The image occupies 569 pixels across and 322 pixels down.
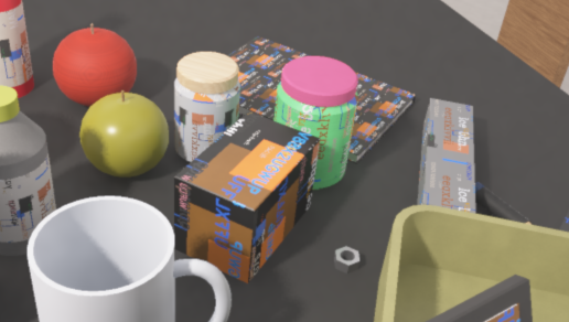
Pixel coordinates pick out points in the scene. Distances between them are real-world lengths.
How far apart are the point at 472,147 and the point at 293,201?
0.667 feet

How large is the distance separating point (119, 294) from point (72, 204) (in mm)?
82

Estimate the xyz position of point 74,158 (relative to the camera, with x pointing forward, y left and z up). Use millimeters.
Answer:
(658, 200, 3)

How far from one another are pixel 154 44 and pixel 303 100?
0.33 metres

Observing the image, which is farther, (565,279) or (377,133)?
(377,133)

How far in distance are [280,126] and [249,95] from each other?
0.17m

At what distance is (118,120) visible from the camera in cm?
59.7

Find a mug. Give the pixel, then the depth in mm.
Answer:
[111,260], 476 mm

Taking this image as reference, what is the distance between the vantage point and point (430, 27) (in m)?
0.97

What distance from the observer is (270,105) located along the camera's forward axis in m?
0.74

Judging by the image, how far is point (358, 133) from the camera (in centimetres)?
71.5

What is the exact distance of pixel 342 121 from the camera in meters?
0.61

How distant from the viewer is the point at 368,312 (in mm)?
537

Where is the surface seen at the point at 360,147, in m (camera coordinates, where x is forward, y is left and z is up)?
(0.696, -0.077, 0.014)

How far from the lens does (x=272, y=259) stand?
57.4 cm

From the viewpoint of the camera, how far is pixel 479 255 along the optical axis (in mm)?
561
